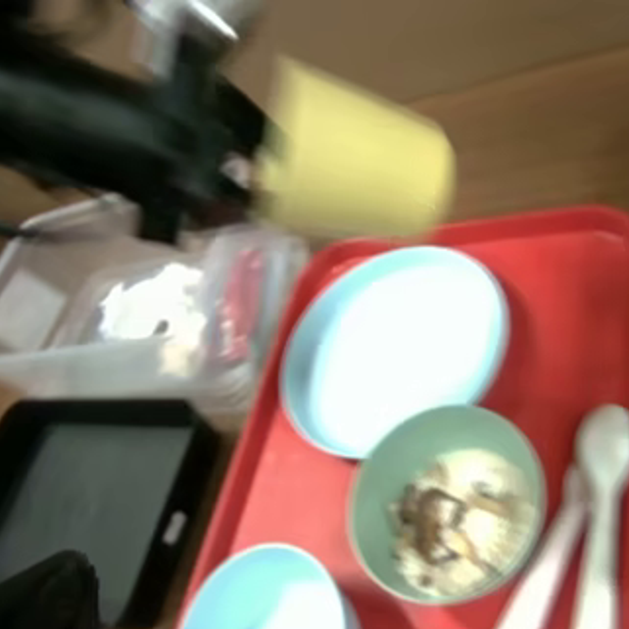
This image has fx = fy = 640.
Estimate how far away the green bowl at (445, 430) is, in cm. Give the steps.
Physical span: about 11.7 cm
Edge pixels: (447, 406), (447, 604)
Span in pixels = 604 - 406 = 198 px
Distance from the camera = focal length * physical span / span in pixels = 640 * 11.7 / 198 = 37.8 cm
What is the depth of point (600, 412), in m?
0.389
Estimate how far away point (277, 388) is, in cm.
53.2
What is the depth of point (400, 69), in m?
0.648
